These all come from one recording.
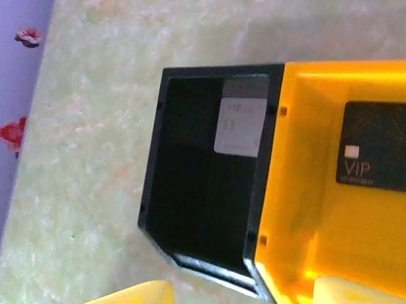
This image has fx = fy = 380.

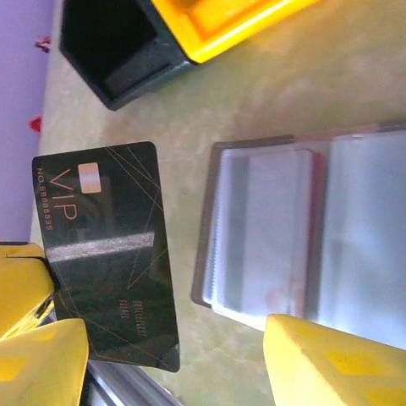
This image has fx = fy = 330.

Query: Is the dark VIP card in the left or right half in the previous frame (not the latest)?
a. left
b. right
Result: b
